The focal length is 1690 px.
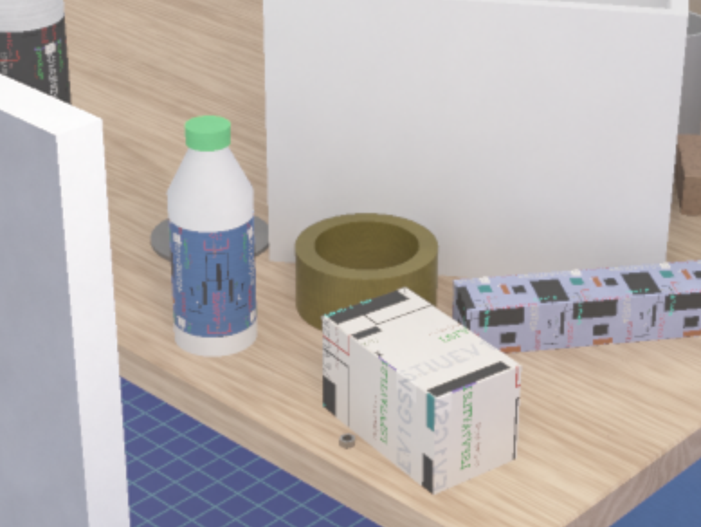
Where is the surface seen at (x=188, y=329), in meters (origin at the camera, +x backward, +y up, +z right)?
(-1.178, -0.045, -0.111)

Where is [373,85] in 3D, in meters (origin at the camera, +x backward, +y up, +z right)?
(-1.222, 0.128, 0.017)

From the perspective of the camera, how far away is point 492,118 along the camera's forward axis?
1.217 meters

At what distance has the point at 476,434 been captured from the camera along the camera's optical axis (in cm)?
103.8

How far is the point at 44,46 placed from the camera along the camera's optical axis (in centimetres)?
133.2

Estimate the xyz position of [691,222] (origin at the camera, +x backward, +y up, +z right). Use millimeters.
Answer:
(-1362, 33, 276)

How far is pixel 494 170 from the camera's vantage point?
1.236 m

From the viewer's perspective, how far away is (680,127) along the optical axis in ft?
4.805

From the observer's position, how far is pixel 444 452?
102.7 centimetres

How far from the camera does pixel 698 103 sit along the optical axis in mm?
1465

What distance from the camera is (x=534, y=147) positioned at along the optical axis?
122.1 centimetres

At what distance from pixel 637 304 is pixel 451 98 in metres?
0.199

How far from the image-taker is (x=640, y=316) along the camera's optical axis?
1186mm
